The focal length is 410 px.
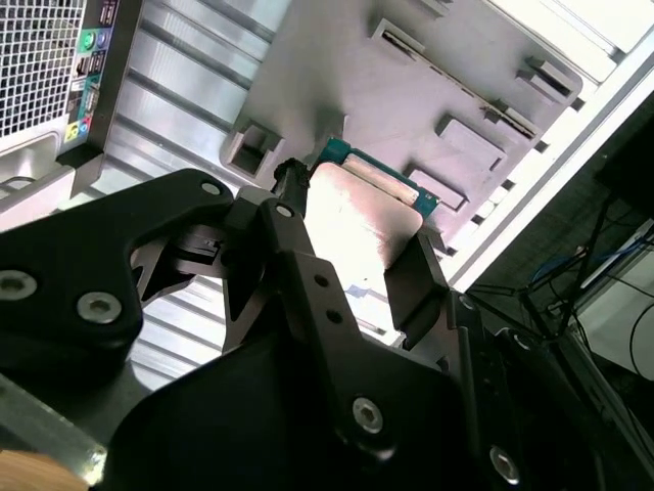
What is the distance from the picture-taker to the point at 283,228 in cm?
10.3

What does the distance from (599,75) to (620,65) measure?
0.015 metres

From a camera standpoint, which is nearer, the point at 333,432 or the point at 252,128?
the point at 333,432

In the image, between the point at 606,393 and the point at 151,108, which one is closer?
the point at 151,108

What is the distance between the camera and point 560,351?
104.4 cm

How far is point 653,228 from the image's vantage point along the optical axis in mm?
1007

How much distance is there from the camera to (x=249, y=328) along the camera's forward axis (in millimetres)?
97

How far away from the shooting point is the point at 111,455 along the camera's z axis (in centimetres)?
5.3

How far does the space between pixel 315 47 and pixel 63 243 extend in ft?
0.896

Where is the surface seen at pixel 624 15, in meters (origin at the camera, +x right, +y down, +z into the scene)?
(0.212, -0.160, 0.284)

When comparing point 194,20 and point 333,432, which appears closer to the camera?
point 333,432

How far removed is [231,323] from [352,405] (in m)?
0.051

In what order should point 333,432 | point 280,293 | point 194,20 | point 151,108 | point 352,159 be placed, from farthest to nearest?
point 151,108 > point 194,20 > point 352,159 > point 280,293 > point 333,432

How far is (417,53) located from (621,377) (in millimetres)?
1739

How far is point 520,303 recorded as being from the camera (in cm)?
127.0

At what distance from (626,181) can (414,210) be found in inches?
51.44

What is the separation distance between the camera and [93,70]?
0.955 ft

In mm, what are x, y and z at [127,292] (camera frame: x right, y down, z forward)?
(-34, 9, 70)

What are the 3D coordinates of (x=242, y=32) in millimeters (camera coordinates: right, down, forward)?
(-62, -158, 303)

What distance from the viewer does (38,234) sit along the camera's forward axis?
0.233 feet

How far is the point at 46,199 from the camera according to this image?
11.06 inches

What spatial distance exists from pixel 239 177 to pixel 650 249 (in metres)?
1.304

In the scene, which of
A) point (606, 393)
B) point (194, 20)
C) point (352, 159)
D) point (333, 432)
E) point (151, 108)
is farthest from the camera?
point (606, 393)
